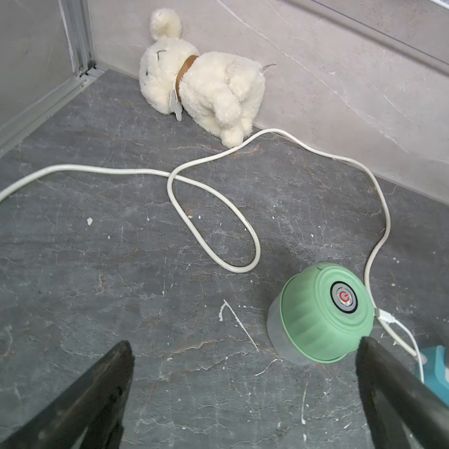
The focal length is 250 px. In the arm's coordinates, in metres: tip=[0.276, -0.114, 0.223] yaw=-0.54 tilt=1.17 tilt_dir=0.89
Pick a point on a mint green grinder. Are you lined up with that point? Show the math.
Mint green grinder: at (323, 311)
Going straight down, the gripper lands at: (180, 404)
Error right in the image: about 0.106 m
Error up in the image: about 0.060 m
Image right, in the arm's axes = (cos(yaw), sin(yaw)) = (cos(-0.54), sin(-0.54)) = (0.858, -0.514)
Image up, in the arm's axes = (-sin(yaw), cos(yaw)) = (0.514, 0.858)
Move = error right * image right + error up * image up = 0.106 * (0.858, -0.514) + 0.060 * (0.514, 0.858) = (0.122, -0.003) m
New position = tip + move = (0.276, -0.114) + (0.122, -0.003) = (0.398, -0.117) m
Length of the move = sqrt(0.122^2 + (-0.003)^2) = 0.122 m
Lined up (within 0.02 m)? 0.122 >= 0.02, so no
